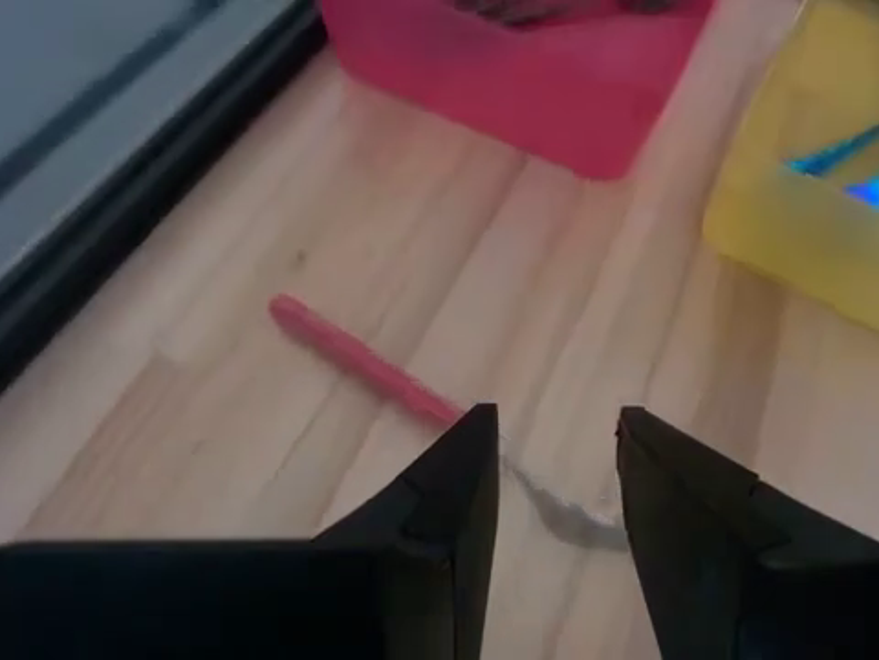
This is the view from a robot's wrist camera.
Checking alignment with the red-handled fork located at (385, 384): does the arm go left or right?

Left

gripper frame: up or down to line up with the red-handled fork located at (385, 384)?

Down

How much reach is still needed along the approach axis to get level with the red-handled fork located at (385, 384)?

114 millimeters

